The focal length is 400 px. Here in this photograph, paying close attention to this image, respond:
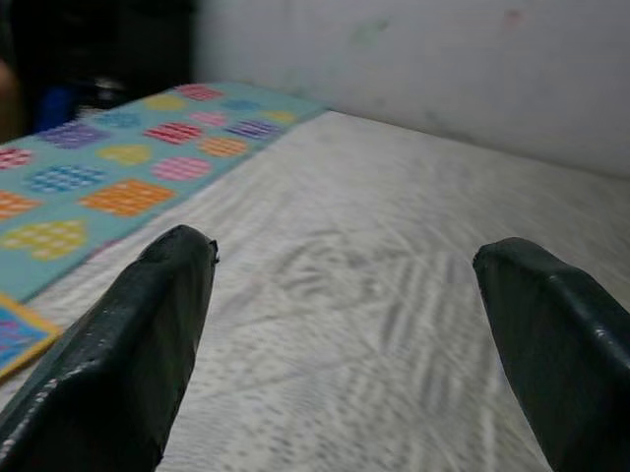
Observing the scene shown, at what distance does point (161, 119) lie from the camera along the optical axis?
114.2 cm

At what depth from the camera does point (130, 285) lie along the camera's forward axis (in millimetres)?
67

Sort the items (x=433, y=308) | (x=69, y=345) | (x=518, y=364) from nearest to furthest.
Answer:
(x=69, y=345) < (x=518, y=364) < (x=433, y=308)

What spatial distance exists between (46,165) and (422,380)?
857 millimetres

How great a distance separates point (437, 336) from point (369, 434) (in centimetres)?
19.1

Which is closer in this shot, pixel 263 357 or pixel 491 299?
pixel 491 299

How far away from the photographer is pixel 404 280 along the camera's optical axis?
66.1 centimetres

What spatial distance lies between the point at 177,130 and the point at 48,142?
0.993 ft

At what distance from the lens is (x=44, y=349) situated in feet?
1.51

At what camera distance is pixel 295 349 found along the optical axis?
0.51 meters

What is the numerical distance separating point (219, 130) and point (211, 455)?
91.4cm

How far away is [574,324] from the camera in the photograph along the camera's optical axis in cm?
6.7

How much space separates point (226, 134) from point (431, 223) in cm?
62.2

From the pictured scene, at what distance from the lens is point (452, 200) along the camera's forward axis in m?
0.94

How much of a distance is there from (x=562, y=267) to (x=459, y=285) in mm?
629

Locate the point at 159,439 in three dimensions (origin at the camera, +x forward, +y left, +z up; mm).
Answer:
(72, 28, -37)

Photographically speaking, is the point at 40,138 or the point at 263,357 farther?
the point at 40,138

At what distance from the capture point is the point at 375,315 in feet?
1.91

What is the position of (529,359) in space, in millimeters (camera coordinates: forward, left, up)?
(80, -43, -26)

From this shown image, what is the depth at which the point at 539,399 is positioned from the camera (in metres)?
0.08

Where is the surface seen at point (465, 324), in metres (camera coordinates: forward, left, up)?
(0.592, -0.223, -0.138)

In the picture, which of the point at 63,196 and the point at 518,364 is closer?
the point at 518,364

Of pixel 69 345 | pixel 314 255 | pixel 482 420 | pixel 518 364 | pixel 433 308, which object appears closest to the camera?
pixel 69 345
